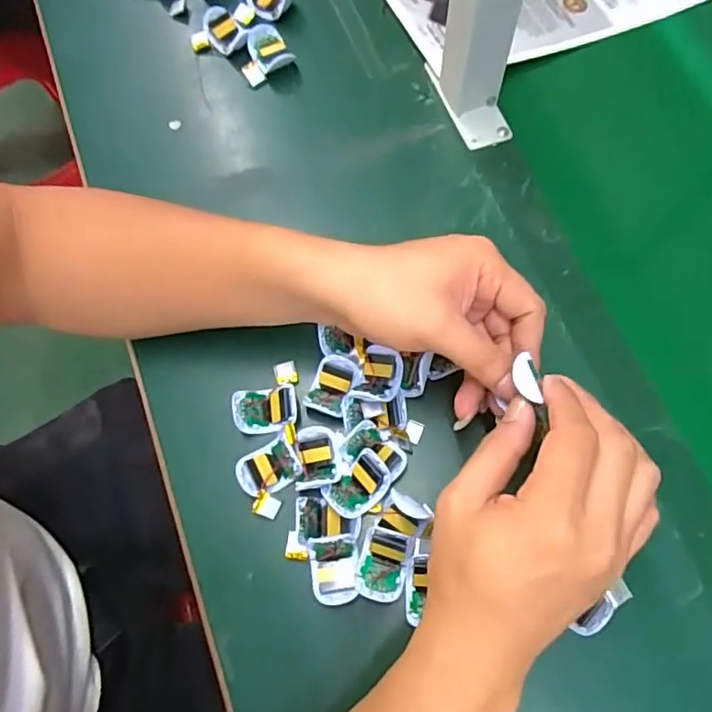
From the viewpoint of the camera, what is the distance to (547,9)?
1.759 feet

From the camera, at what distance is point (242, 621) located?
1.168 ft

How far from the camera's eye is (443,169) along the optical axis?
462 mm

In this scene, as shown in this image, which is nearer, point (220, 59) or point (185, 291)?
point (185, 291)

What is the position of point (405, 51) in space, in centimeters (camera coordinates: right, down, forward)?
(4.5, -26.6, 50.8)

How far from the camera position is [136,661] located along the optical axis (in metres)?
0.52

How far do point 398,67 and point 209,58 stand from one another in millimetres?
165

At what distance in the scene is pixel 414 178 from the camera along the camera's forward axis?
1.553 ft

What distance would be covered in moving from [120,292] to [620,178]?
1.873ft

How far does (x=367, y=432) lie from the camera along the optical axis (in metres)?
0.38

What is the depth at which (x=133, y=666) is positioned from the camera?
0.52 meters

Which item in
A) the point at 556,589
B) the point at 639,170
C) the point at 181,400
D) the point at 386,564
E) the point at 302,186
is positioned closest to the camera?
the point at 556,589

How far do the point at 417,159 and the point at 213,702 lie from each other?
19.79 inches

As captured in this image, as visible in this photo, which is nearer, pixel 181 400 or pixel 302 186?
pixel 181 400

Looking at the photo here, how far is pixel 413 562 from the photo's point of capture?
1.149 ft

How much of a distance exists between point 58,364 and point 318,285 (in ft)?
3.73

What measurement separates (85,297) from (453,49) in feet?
1.06

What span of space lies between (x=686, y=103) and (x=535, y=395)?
0.46m

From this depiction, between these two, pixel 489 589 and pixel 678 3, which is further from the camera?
pixel 678 3

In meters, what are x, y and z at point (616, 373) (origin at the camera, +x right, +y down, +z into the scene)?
(0.187, 0.013, 0.400)

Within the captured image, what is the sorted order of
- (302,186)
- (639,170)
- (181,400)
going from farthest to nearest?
(639,170) → (302,186) → (181,400)

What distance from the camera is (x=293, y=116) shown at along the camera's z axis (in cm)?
50.6

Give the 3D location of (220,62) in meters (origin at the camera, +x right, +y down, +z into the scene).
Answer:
(-0.116, -0.254, 0.512)
